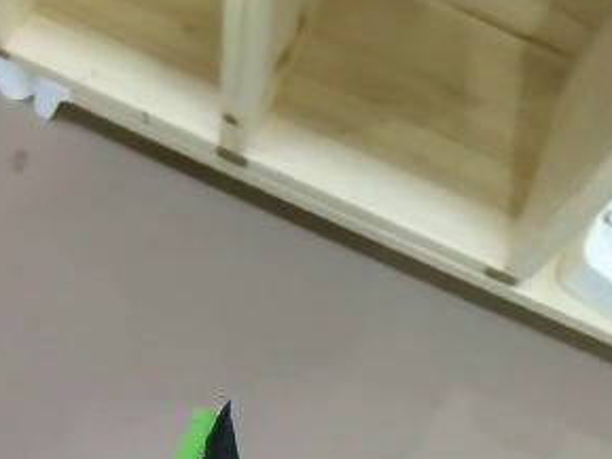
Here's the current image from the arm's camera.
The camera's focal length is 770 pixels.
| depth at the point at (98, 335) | 497 millimeters. |
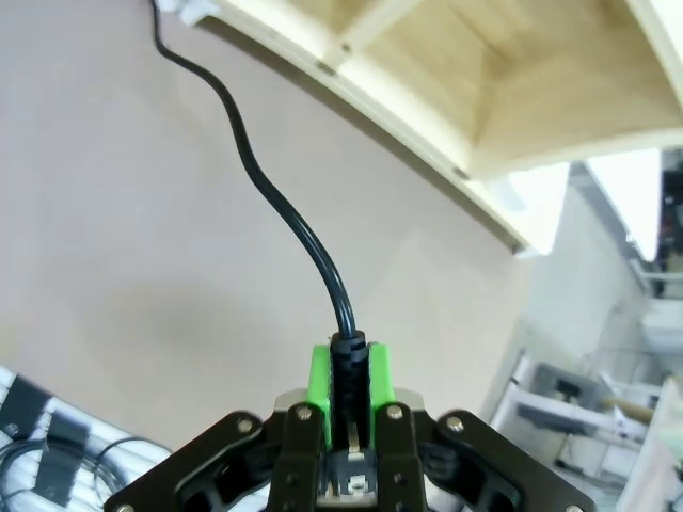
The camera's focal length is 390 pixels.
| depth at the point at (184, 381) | 347 millimeters. |
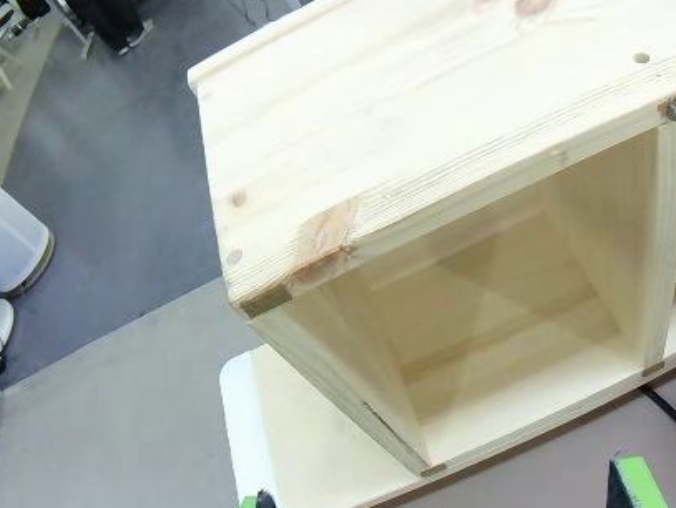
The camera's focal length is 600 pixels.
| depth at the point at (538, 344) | 461 millimeters. |
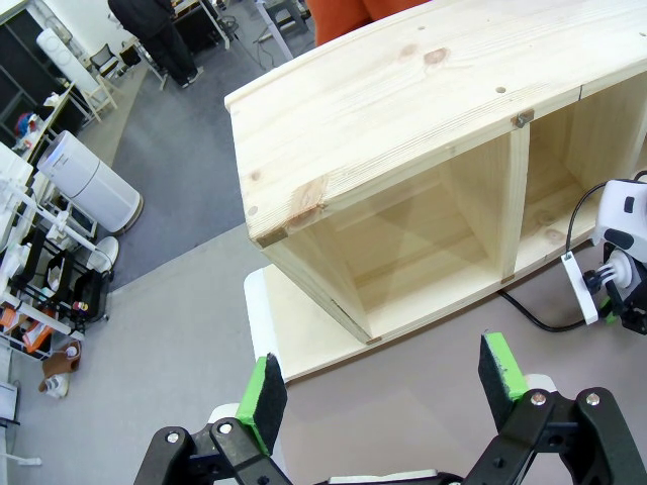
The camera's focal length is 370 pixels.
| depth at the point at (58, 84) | 3399 millimeters. |
